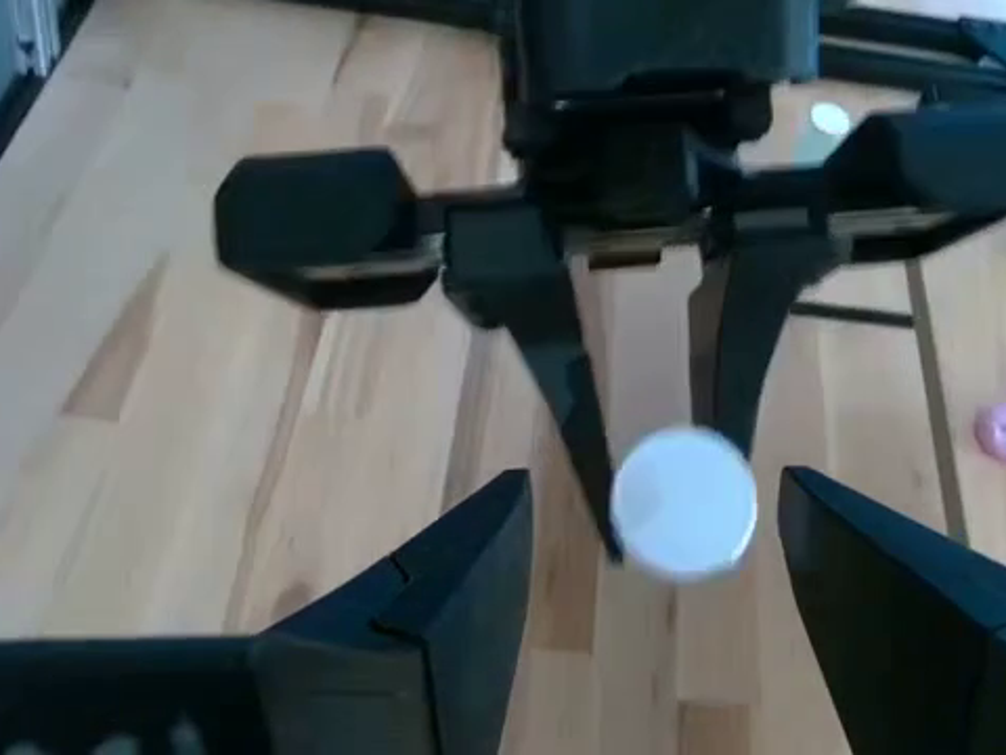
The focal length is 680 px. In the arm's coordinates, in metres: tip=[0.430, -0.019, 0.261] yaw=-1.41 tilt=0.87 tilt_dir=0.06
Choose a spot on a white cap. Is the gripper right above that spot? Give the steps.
White cap: pixel (684, 500)
Where the gripper would land: (644, 533)
Offset right in the picture ≈ 0.008 m
Offset up in the picture ≈ 0.006 m
Picture right, in the arm's axes = (cos(yaw), sin(yaw)) = (cos(-1.41), sin(-1.41)) = (0.160, -0.987)
Picture up, in the arm's axes = (-sin(yaw), cos(yaw)) = (0.987, 0.160)
Move = offset right × picture right + offset up × picture up = 0.008 × (0.160, -0.987) + 0.006 × (0.987, 0.160) = (0.007, -0.007) m
New position = tip + move = (0.430, -0.019) + (0.007, -0.007) = (0.437, -0.026) m
Distance to move = √(0.007² + (-0.007)²) = 0.010 m
Lined up (within 0.02 m)? 0.010 < 0.02, so yes
